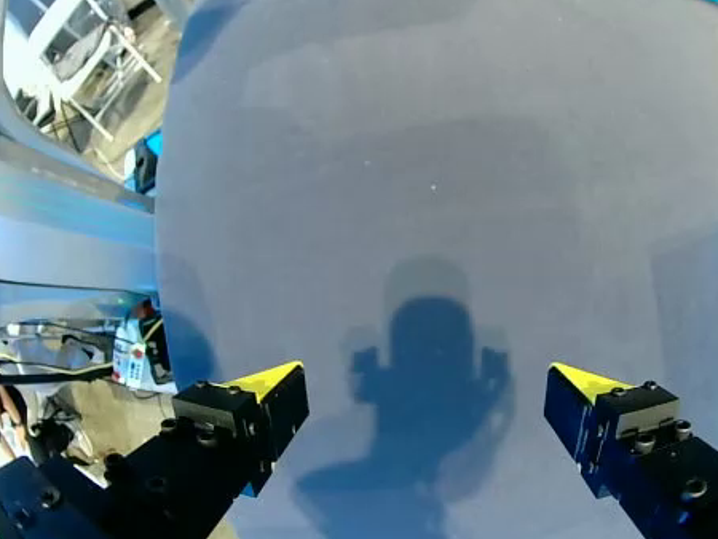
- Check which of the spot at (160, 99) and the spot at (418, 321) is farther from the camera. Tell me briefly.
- The spot at (160, 99), by depth.
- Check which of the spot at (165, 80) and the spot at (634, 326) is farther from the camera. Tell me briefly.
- The spot at (165, 80), by depth.
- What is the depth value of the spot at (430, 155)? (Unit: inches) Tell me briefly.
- 10.8 inches or so.
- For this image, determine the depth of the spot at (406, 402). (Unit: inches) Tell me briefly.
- Its depth is about 10.6 inches.
